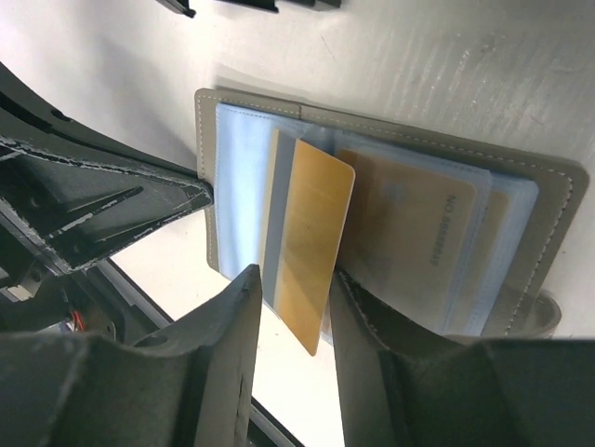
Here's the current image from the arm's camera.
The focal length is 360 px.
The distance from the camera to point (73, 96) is 0.265 meters.
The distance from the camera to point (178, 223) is 0.234 meters.
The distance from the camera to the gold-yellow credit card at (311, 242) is 0.147 meters.
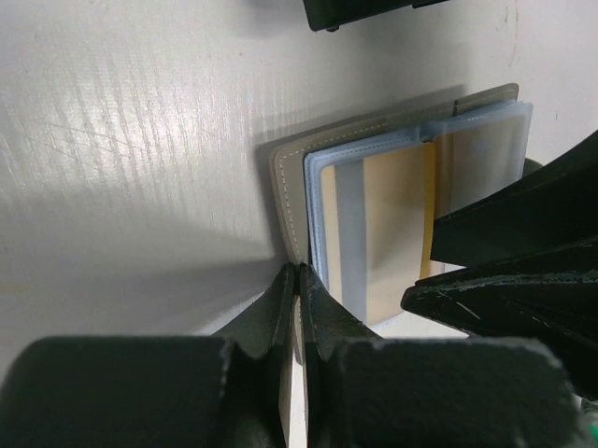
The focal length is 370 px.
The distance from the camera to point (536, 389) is 0.028 meters.
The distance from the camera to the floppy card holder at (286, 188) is 0.135 meters.
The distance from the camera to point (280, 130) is 0.134 meters.
